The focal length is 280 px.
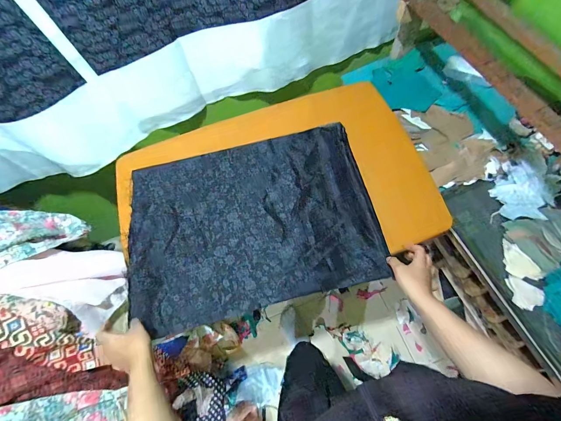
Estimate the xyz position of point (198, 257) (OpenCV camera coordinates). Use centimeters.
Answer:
(-18.6, 10.7, 62.5)

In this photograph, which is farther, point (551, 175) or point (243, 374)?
point (243, 374)

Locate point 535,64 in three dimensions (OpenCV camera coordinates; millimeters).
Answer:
(677, -387, 734)

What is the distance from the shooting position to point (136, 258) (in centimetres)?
62.4

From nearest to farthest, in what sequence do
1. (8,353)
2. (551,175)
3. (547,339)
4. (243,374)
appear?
(8,353) < (547,339) < (551,175) < (243,374)

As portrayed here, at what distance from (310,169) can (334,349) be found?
86.2 centimetres

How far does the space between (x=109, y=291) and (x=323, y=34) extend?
0.94 metres

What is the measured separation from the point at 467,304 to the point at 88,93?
1425 mm

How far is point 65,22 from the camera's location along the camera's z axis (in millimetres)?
544

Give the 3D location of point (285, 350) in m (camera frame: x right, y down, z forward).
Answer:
(0.021, 0.587, 1.166)

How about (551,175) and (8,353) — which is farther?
(551,175)

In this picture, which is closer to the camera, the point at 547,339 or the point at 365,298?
the point at 547,339

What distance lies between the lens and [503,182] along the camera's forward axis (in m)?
0.73

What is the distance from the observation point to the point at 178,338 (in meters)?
0.91

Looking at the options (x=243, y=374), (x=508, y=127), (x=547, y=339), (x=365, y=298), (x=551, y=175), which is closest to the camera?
(x=547, y=339)

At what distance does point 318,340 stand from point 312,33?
3.743 feet

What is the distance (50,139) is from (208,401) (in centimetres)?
101.3

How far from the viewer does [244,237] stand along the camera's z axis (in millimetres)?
633

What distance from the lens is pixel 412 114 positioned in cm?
82.7

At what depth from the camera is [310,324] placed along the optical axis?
1.21m

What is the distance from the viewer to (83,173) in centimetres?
82.9

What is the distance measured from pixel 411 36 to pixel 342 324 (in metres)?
1.11
